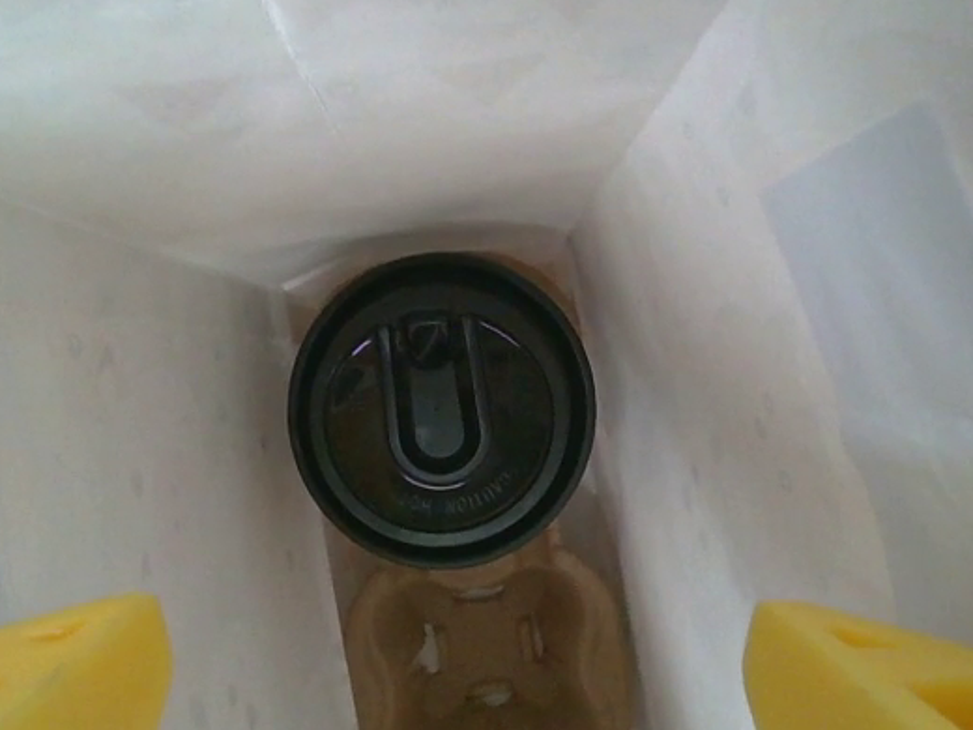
**Question:** Consider two claims. First: the cardboard carrier at (491, 682) is farther from the lens than the takeout coffee at (442, 407). Second: the takeout coffee at (442, 407) is farther from the lens than the cardboard carrier at (491, 682). Which one is wrong, the second claim or the first claim?
**Answer:** the second claim

**Question:** Is a left pan the correct fix for the white paper bag at (79, 364) being off-centre?
**Answer:** yes

**Question:** Looking at this photo's reflection in a mirror, which side of the picture is the white paper bag at (79, 364) on, left or right?
**Answer:** right

